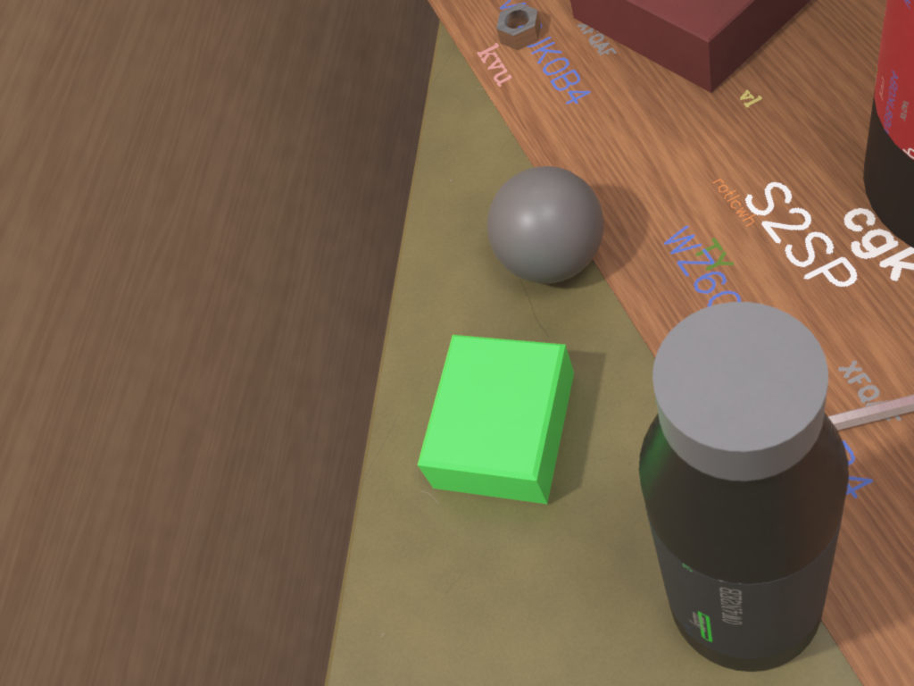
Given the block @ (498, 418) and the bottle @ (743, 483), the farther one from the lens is the block.
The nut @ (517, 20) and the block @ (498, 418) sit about 194 mm from each other.
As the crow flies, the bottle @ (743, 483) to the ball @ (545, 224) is 158 mm.
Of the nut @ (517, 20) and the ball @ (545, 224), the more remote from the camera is the nut.
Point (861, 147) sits 361 mm from the camera.
